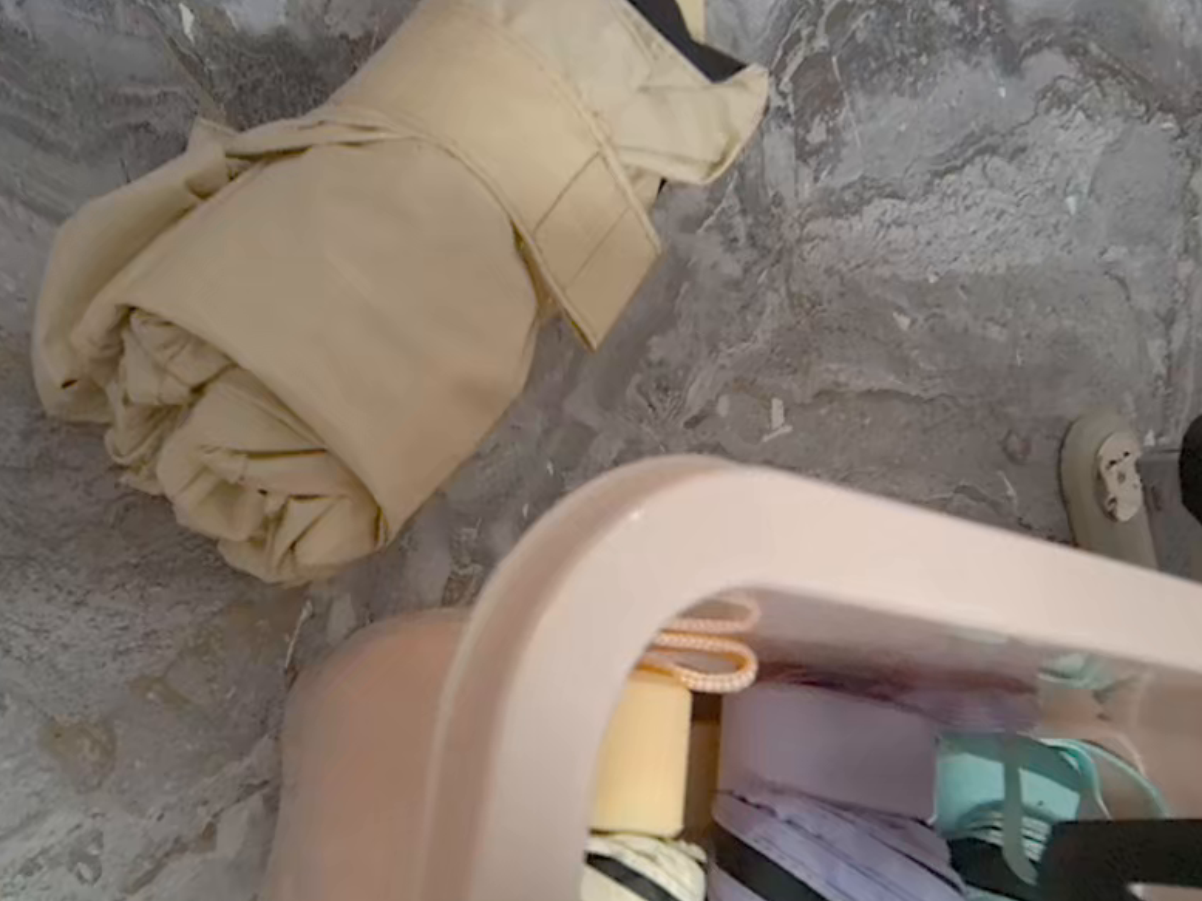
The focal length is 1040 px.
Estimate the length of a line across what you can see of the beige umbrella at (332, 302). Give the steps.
Real size ≈ 14.5 cm
Edges: (115, 463), (702, 30)
Size in the image = √((702 − 115)² + (463 − 30)²) = 729 px
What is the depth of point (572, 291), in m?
0.209
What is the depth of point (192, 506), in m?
0.184
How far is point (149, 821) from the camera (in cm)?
21.7
